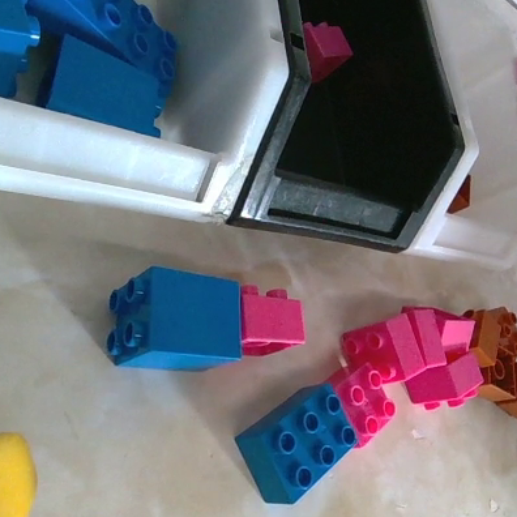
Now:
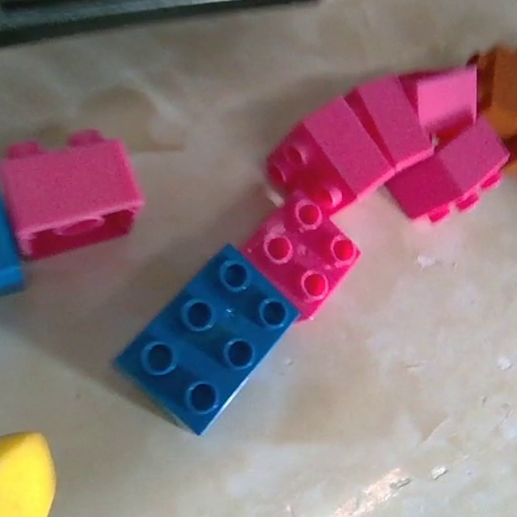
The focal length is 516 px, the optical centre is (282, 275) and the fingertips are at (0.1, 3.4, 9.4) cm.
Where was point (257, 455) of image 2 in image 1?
out of view
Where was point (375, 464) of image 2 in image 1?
out of view
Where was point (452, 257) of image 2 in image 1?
[432, 437]
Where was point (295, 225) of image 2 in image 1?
[367, 383]
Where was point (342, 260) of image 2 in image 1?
[388, 415]
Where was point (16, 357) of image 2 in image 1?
[185, 416]
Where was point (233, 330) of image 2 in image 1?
[324, 440]
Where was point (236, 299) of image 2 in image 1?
[329, 420]
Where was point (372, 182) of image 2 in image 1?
[415, 371]
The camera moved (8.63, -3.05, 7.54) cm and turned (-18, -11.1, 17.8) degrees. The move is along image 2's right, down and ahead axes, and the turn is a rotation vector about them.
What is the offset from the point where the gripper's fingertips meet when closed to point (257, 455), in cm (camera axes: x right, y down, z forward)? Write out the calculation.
In image 1: out of view, so can't triangulate
Estimated depth ≈ 16.6 cm
Right of the camera = (x - centre x) * depth / focal length = (257 - 282) * 16.6 / 516 = -0.8 cm
Down from the camera = (y - centre y) * depth / focal length = (455 - 275) * 16.6 / 516 = 5.8 cm
From the fingertips = (right, down, depth) - fingertips = (-0.8, 5.8, 16.6) - (0.1, 3.4, 9.4) = (-0.9, 2.4, 7.2) cm
If I closed now, would that point be between the fingertips? no
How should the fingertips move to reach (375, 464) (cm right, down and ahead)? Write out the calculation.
In image 1: out of view, so can't triangulate
Estimated depth ≈ 18.2 cm
Right of the camera = (x - centre x) * depth / focal length = (375 - 282) * 18.2 / 516 = 3.3 cm
Down from the camera = (y - centre y) * depth / focal length = (464 - 275) * 18.2 / 516 = 6.7 cm
From the fingertips = (right, down, depth) - fingertips = (3.3, 6.7, 18.2) - (0.1, 3.4, 9.4) = (3.2, 3.3, 8.8) cm
If I closed now, would that point be between the fingertips? no
